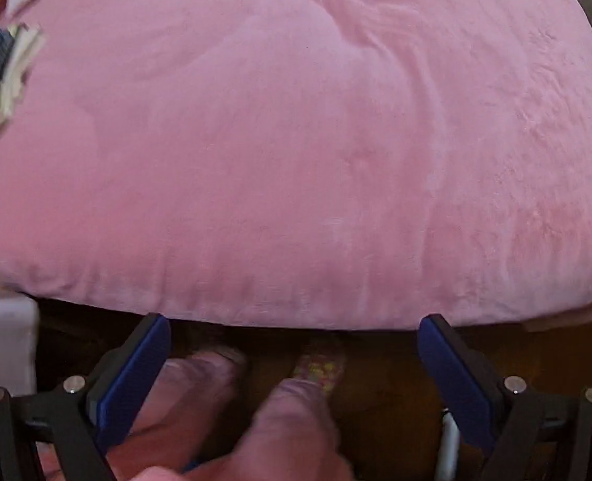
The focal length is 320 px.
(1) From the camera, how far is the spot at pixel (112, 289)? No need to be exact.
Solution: Roughly 0.39 metres.
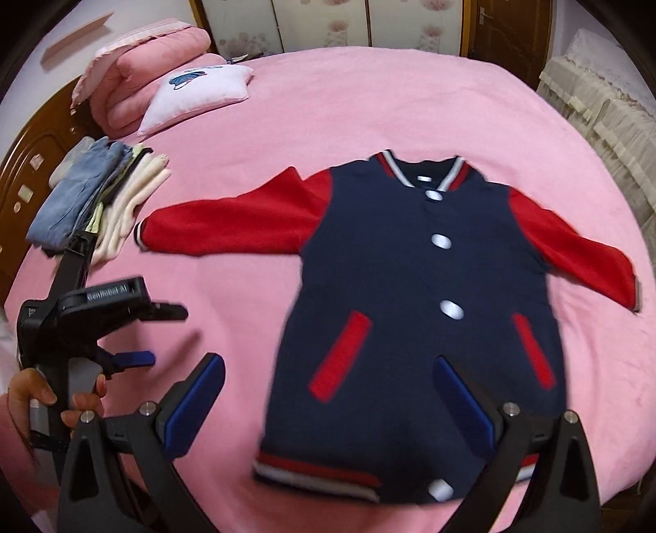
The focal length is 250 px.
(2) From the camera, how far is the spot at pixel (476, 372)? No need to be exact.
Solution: Roughly 0.19 metres.
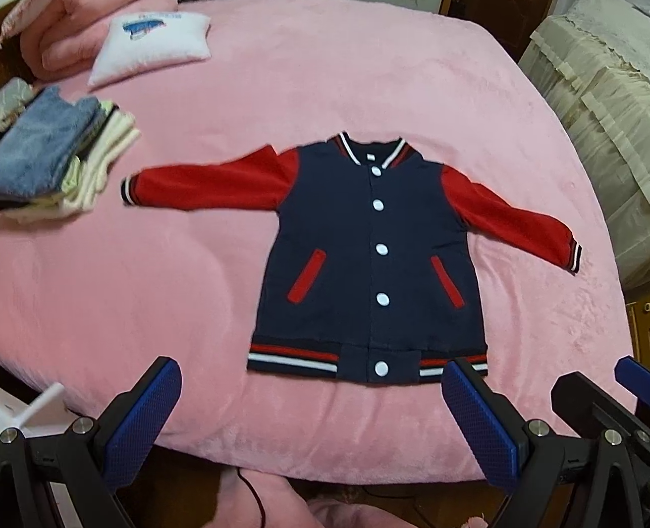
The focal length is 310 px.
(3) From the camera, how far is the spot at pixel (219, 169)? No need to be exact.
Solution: Roughly 0.48 metres.
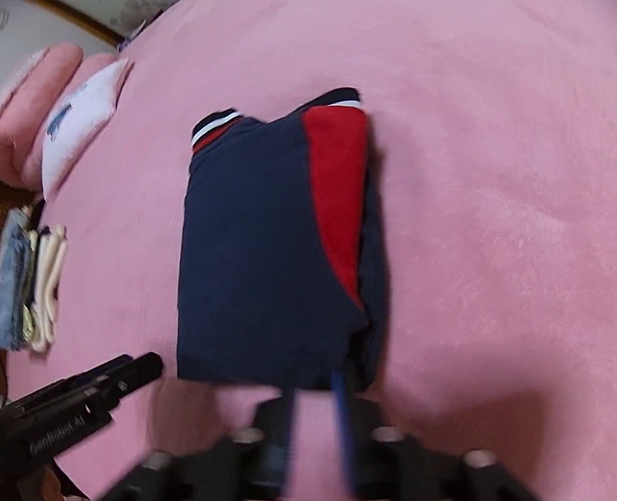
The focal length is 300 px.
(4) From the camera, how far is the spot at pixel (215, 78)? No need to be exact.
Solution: Roughly 0.38 metres.
